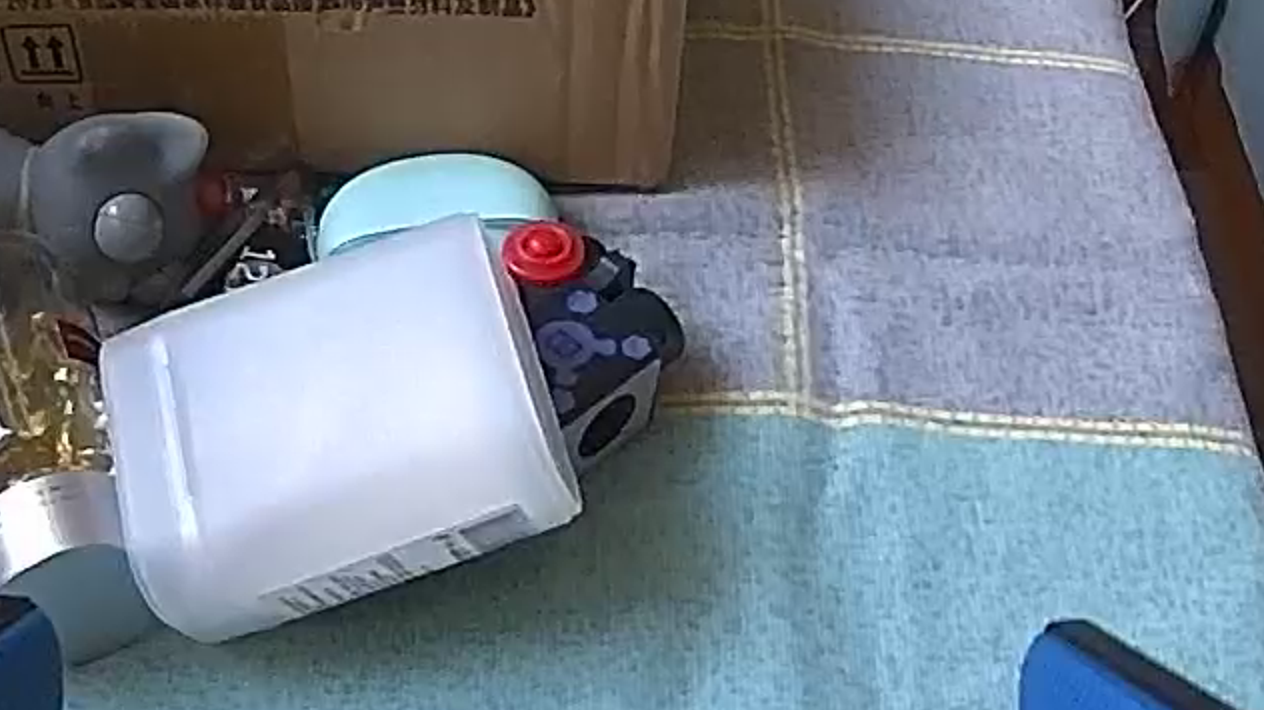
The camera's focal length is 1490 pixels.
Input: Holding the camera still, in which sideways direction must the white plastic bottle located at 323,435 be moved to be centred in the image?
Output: right
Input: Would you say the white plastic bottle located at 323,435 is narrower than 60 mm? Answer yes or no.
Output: no
